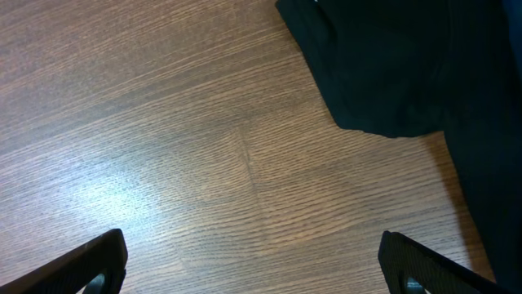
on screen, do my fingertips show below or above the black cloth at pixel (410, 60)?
Below.

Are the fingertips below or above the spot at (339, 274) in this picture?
Above.

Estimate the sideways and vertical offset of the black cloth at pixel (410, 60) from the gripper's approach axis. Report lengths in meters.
0.105 meters to the right, 0.050 meters up.

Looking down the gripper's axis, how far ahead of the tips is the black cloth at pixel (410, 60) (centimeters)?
12.0 centimeters.

